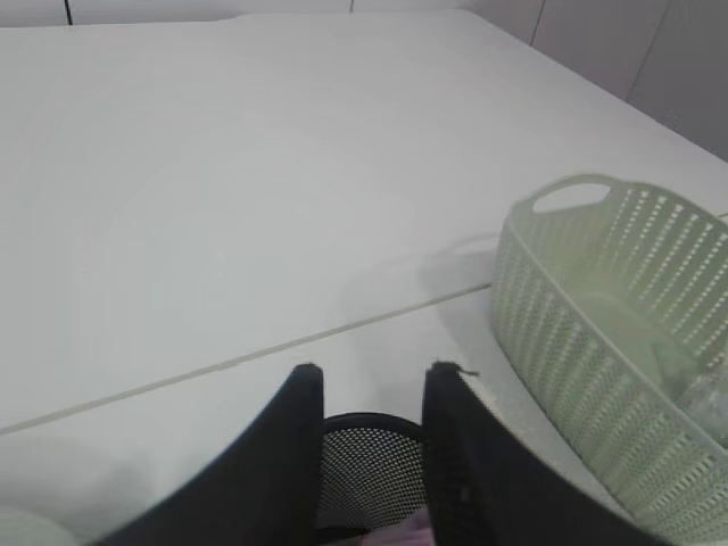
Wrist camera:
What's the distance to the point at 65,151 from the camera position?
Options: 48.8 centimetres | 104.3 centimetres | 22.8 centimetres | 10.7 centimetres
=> 48.8 centimetres
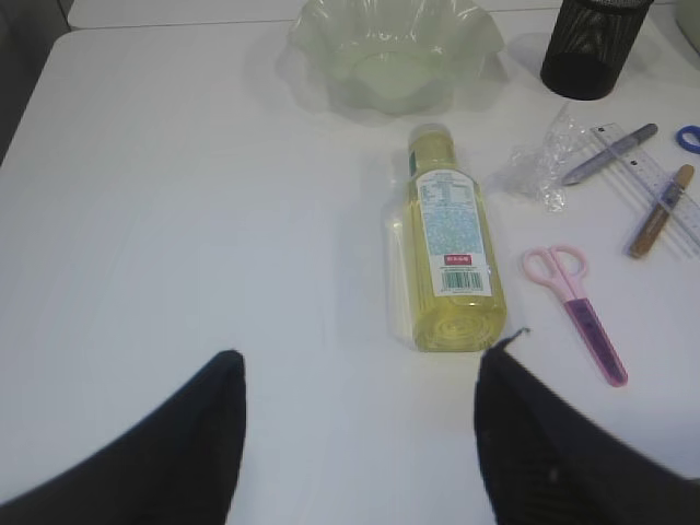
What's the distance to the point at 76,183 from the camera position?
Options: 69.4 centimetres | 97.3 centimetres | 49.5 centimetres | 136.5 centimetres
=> 49.5 centimetres
